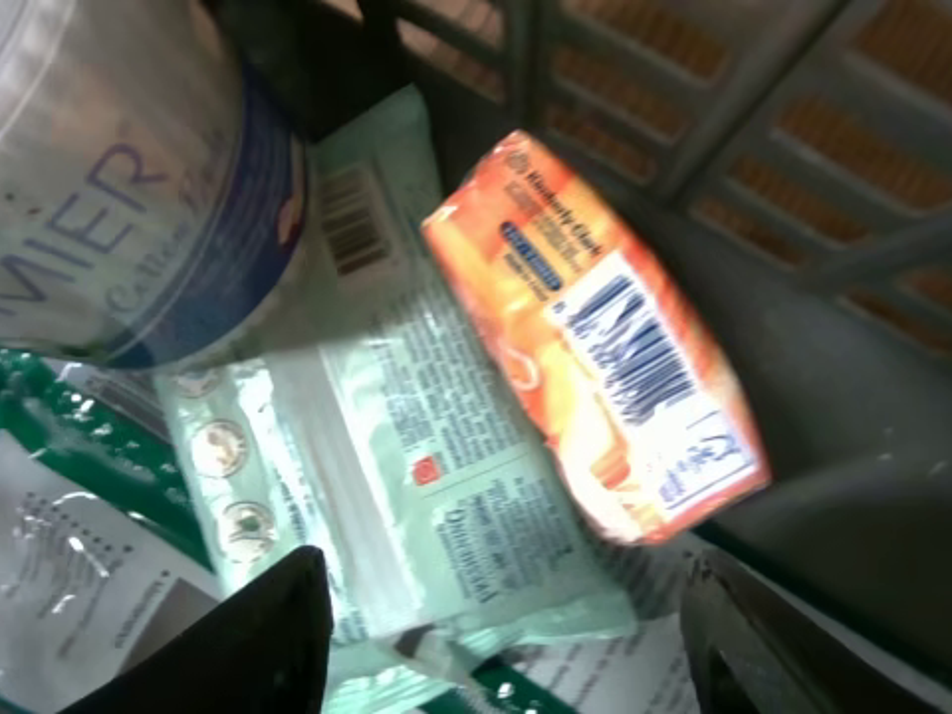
Q: To make the barcode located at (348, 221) bump the teal packet located at (34, 572) by a sideways shove, should the shove go leftward or rightward, as the camera sees it?
A: leftward
Q: If the gripper were lined up over the teal packet located at (34, 572) but meant to reach the barcode, which way should it shift in the image, left or right?
A: right
